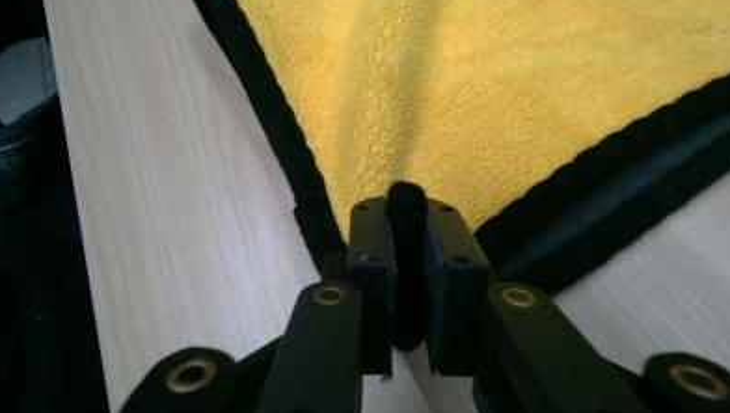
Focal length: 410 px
- how about the cloth near (527, 90), is it farther than 10 inches from the camera
A: Yes
B: No
- B
- Is the spot at (114, 378) more than 3.5 inches from where the picture was taken?
A: No
B: Yes
- B
- So how far away from us is the spot at (347, 172) in this picture?
A: 0.6 inches
B: 1.2 inches
C: 2.4 inches
D: 5.0 inches
- D
- Please determine how far apart the spot at (205, 149) and the cloth near (527, 90) are.
A: 7.1 inches
B: 4.8 inches
- B
- Tell me the distance between the spot at (660, 304) and the spot at (622, 67).
A: 3.2 inches
B: 2.0 inches
- A
- distance camera the spot at (660, 304)
A: 4.2 inches
B: 9.0 inches
C: 2.8 inches
D: 6.1 inches
- A
- How far from the spot at (300, 21) is the spot at (347, 172)?
A: 3.6 inches
B: 2.4 inches
- A
- Let me know the depth of the spot at (622, 67).
A: 9.9 inches
B: 5.5 inches
- B
